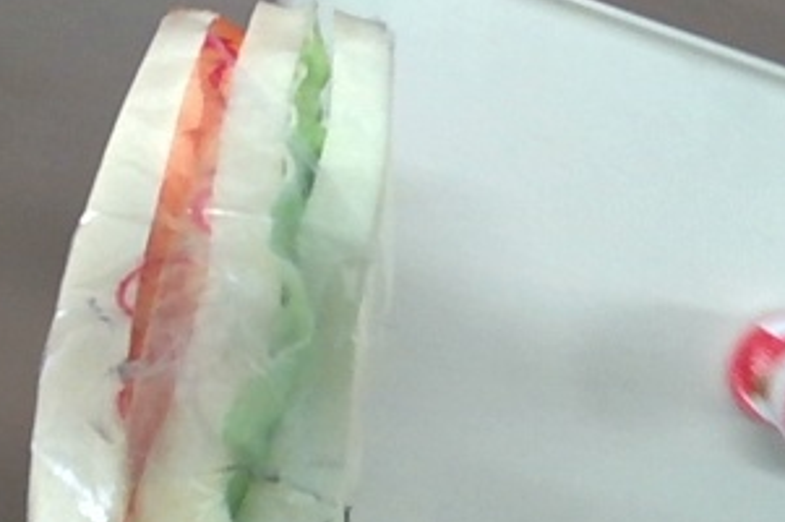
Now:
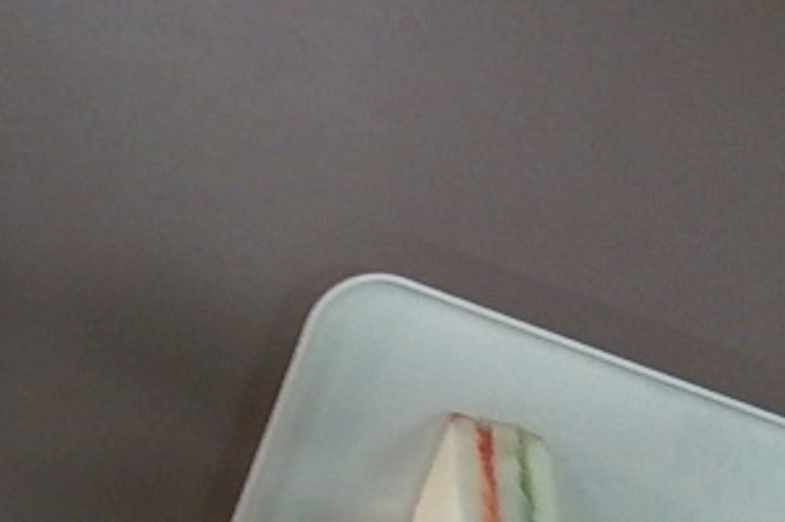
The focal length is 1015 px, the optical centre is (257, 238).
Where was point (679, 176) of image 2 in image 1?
out of view
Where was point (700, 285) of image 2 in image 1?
out of view
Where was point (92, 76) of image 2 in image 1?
out of view
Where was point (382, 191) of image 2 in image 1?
out of view
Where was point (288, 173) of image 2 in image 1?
out of view
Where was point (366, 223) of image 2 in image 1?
out of view
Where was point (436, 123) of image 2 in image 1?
out of view
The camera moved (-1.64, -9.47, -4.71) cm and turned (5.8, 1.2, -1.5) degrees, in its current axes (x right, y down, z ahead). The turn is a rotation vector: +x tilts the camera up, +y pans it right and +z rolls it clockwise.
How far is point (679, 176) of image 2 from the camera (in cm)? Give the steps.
Match in image 1: out of view, so can't triangulate
Depth by eye ~ 45.5 cm
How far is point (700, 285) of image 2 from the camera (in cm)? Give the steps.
Match in image 1: out of view, so can't triangulate
Depth by eye ~ 46.0 cm
